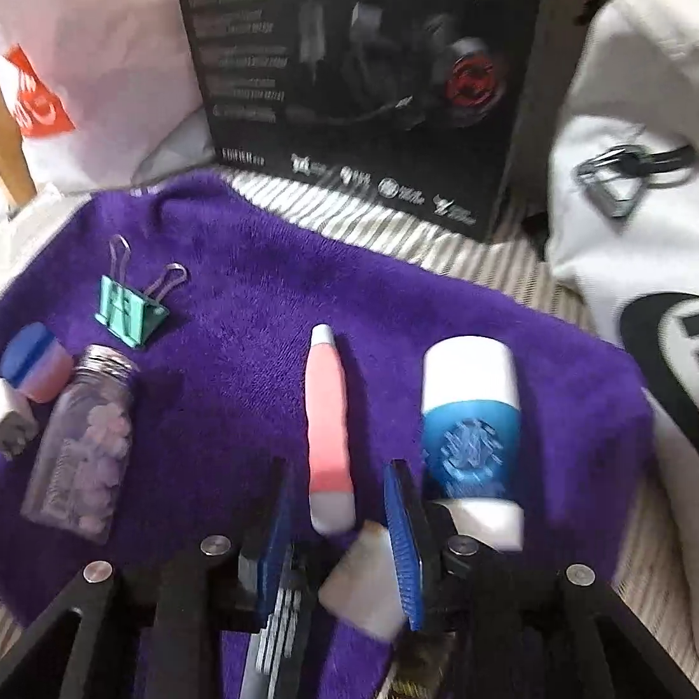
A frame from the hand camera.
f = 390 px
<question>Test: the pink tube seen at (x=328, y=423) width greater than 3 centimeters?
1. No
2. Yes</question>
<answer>1. No</answer>
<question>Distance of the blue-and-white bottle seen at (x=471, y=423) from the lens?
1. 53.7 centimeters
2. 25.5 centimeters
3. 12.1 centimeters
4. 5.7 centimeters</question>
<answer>3. 12.1 centimeters</answer>
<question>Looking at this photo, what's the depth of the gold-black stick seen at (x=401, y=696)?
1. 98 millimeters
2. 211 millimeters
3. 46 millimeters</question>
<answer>1. 98 millimeters</answer>
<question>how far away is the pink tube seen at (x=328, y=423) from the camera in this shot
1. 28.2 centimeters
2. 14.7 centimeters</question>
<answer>2. 14.7 centimeters</answer>
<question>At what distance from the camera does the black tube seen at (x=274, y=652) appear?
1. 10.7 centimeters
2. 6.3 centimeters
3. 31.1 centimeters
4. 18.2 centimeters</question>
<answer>1. 10.7 centimeters</answer>
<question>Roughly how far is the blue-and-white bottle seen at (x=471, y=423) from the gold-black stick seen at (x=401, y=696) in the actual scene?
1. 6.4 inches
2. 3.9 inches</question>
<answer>2. 3.9 inches</answer>
